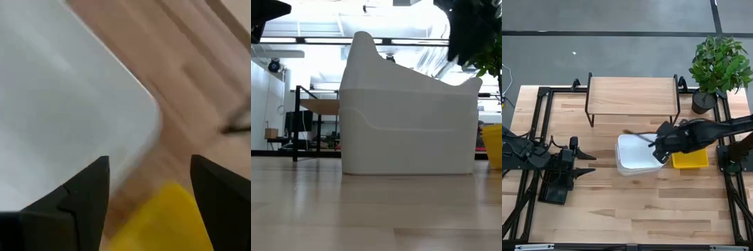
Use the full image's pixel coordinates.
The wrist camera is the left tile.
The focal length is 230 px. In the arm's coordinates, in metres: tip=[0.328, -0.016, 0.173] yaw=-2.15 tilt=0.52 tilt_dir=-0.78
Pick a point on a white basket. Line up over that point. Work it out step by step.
White basket: at (8, 90)
Where the gripper would land: (126, 163)
Gap right in the image ≈ -0.145 m
Gap up in the image ≈ 0.087 m
Image right, in the arm's axes = (cos(yaw), sin(yaw)) = (cos(-2.15), sin(-2.15)) = (-0.547, -0.837)
Image up, in the arm's axes = (-sin(yaw), cos(yaw)) = (0.837, -0.547)
Move = gap right × image right + gap up × image up = -0.145 × (-0.547, -0.837) + 0.087 × (0.837, -0.547) = (0.152, 0.074) m
Target = tip + move = (0.328, -0.016) + (0.152, 0.074) = (0.480, 0.058) m
Length of the move = √(0.152² + 0.074²) = 0.169 m
Lined up before the move (within 0.02 m)? 0.169 ≥ 0.02, so no
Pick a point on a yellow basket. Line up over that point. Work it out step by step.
Yellow basket: at (165, 213)
Where the gripper would land: (126, 163)
Gap right in the image ≈ 0.052 m
Gap up in the image ≈ -0.063 m
Image right, in the arm's axes = (cos(yaw), sin(yaw)) = (cos(-2.15), sin(-2.15)) = (-0.547, -0.837)
Image up, in the arm's axes = (-sin(yaw), cos(yaw)) = (0.837, -0.547)
Move = gap right × image right + gap up × image up = 0.052 × (-0.547, -0.837) + (-0.063) × (0.837, -0.547) = (-0.081, -0.009) m
Target = tip + move = (0.328, -0.016) + (-0.081, -0.009) = (0.247, -0.025) m
Length of the move = √((-0.081)² + (-0.009)²) = 0.081 m
Lined up before the move (within 0.02 m)? 0.081 ≥ 0.02, so no
